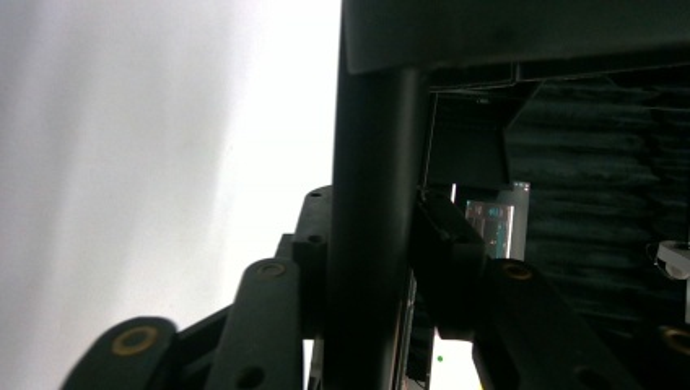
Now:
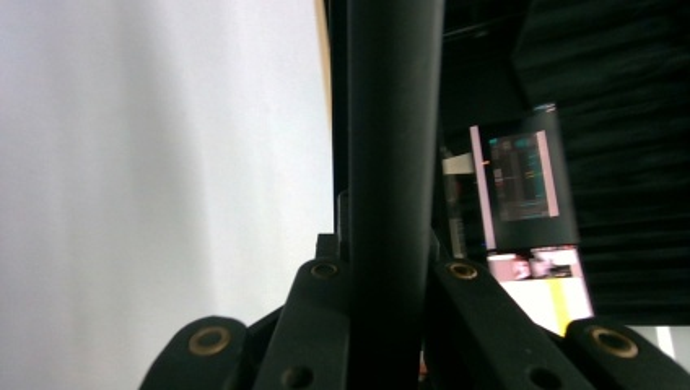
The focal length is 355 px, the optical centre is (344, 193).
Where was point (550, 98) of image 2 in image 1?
[529, 178]
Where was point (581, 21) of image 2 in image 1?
[571, 118]
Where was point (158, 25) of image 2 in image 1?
[234, 61]
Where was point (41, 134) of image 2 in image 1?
[124, 154]
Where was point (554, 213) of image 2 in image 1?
hidden
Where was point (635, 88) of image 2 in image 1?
[601, 191]
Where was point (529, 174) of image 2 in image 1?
[493, 243]
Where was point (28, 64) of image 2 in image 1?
[133, 91]
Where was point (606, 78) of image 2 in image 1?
[579, 174]
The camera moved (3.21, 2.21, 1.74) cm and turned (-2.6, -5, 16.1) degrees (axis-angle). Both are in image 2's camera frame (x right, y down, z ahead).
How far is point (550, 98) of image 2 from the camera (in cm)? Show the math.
In image 1: (529, 178)
Lens distortion: small
With the camera's turn undone = (529, 178) rotated by (2.6, 5, -16.1) degrees = (557, 103)
Disparity in x = 557 − 550 = 7 px, too small to triangulate
Depth by eye ≈ 195.4 cm
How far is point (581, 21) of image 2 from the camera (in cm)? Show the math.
In image 1: (571, 118)
Lens distortion: small
With the camera's turn undone = (571, 118) rotated by (2.6, 5, -16.1) degrees = (586, 27)
Disparity in y = 27 − 21 = 6 px, too small to triangulate
Depth by eye ≈ 189.8 cm
